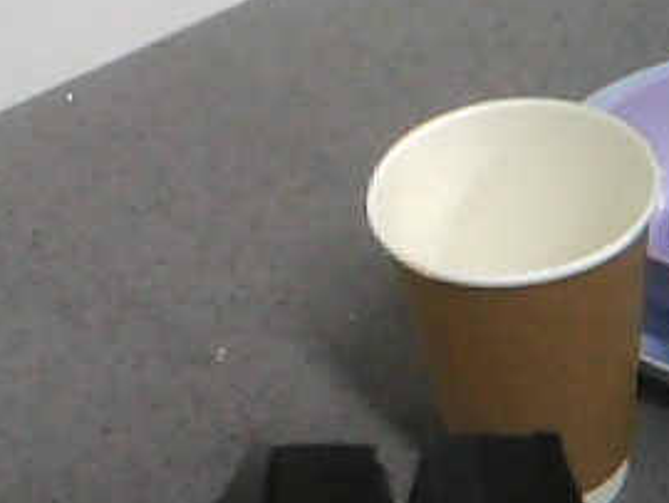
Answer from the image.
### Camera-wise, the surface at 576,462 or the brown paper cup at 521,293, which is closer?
The brown paper cup at 521,293.

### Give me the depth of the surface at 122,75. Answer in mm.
Approximately 721 millimetres.

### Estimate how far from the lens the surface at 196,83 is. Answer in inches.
Approximately 27.5 inches.

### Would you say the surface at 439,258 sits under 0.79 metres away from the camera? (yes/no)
Yes.

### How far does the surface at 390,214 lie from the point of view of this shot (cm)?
Approximately 37.8 centimetres.

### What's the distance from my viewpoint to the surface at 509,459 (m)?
Approximately 0.109 metres.

